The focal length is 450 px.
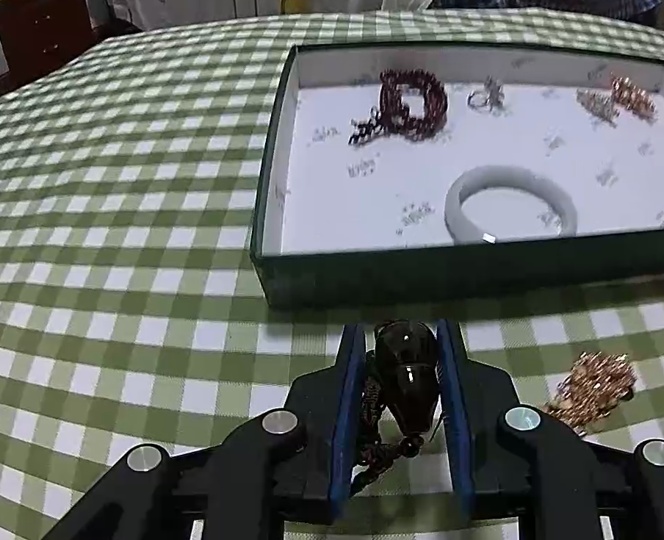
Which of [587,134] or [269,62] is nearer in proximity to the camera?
[587,134]

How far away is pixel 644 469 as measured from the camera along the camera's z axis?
0.055 m

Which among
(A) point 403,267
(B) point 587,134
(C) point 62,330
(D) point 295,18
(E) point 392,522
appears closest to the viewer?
(E) point 392,522

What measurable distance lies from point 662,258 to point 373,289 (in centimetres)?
14.0

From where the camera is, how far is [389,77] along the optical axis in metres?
0.297

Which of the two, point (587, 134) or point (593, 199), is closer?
point (593, 199)

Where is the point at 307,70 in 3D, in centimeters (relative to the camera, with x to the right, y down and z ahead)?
(-2.2, -14.6, 31.0)

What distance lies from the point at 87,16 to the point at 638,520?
87.80 inches

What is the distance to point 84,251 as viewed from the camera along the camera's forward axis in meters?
0.225

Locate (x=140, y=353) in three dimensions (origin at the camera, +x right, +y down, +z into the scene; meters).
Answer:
(-0.084, 0.037, 0.183)

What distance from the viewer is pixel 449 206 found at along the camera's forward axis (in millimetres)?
215

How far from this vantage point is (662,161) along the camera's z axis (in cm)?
24.0

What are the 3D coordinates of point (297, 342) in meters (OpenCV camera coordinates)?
(-0.014, 0.029, 0.182)

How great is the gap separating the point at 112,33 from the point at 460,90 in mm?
2206

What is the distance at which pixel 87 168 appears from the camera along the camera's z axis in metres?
0.276

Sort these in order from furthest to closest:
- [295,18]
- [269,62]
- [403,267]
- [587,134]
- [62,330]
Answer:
[295,18] > [269,62] > [587,134] > [62,330] > [403,267]

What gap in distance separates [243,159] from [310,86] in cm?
9.3

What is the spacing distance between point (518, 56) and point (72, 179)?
34.0 cm

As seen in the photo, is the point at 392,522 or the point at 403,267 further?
the point at 403,267

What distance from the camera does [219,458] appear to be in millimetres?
70

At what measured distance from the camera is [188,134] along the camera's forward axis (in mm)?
292

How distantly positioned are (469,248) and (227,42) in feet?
1.176

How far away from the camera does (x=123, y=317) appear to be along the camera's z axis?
19.5cm
